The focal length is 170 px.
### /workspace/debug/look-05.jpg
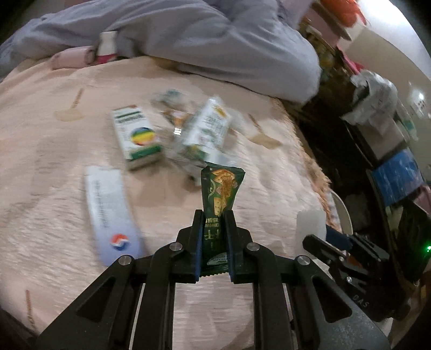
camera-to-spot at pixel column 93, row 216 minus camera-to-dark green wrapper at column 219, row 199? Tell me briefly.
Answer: 0.030 m.
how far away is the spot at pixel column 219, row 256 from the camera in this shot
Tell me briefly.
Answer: About 0.092 m.
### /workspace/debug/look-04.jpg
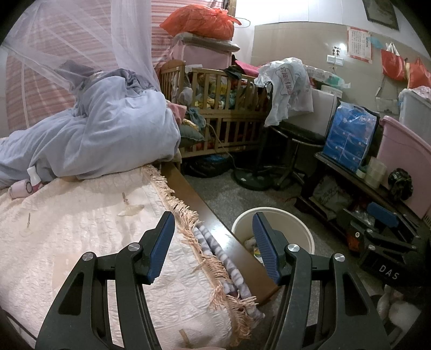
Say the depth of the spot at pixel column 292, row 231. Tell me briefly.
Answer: It's about 0.495 m away.
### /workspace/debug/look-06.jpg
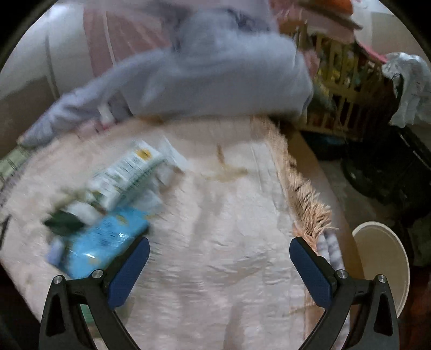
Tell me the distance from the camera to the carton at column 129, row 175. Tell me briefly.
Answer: 0.206 m or so.
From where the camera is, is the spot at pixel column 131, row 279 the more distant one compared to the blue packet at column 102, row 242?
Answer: No
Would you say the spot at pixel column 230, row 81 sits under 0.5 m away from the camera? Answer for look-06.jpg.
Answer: Yes
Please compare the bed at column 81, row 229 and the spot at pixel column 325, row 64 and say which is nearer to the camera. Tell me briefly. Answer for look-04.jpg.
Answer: The nearer one is the bed at column 81, row 229.
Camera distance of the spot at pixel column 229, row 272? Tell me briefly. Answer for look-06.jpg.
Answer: I'd say 0.148 m.
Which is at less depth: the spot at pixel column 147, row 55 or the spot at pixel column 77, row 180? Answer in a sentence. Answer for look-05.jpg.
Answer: The closer one is the spot at pixel column 77, row 180.
